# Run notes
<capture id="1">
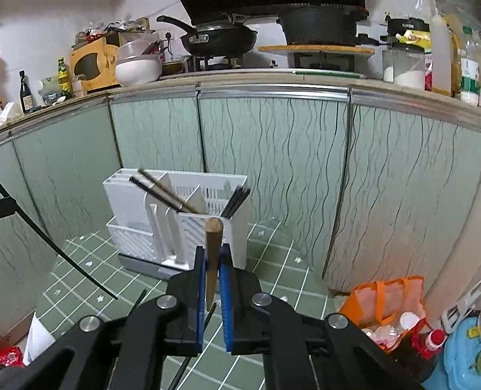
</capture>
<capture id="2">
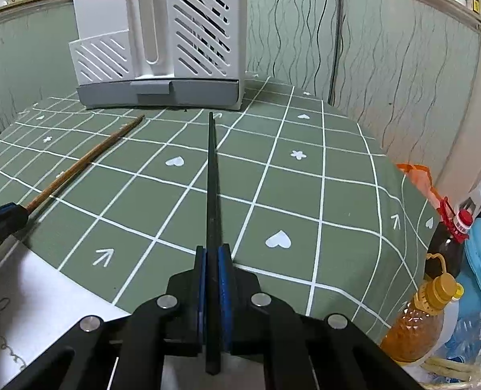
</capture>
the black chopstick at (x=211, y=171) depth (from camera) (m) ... 0.184
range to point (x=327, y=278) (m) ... 0.129
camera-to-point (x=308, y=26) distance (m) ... 0.504
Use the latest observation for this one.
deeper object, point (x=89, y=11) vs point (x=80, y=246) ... point (x=89, y=11)
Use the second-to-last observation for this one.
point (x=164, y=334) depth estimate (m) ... 0.063
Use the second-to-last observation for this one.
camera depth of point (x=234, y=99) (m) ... 0.673
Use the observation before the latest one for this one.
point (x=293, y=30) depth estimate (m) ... 0.714
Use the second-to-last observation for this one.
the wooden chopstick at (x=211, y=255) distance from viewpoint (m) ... 0.108
